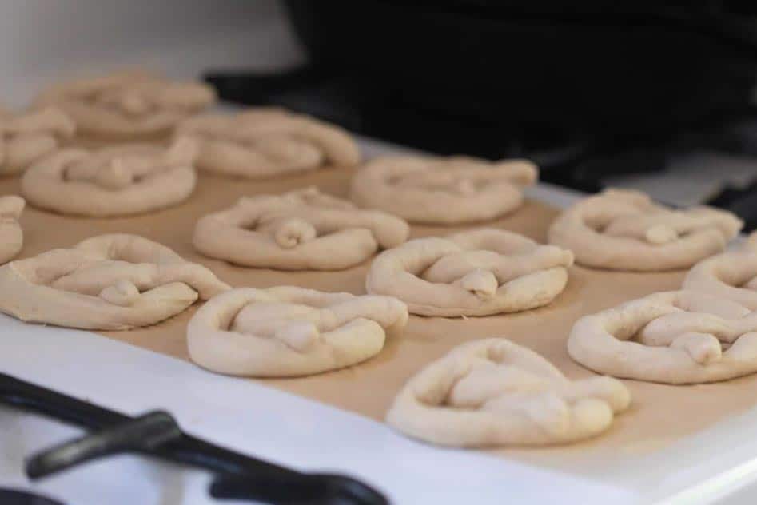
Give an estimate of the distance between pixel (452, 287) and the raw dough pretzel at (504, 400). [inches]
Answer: That's roughly 5.4 in.
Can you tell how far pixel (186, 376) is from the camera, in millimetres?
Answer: Around 813 mm.
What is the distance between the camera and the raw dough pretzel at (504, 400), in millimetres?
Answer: It's 752 mm away.
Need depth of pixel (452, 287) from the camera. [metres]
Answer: Depth: 0.883 m.
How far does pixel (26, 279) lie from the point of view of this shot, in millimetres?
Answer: The depth is 877 mm.
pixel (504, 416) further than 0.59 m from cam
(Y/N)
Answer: Y.
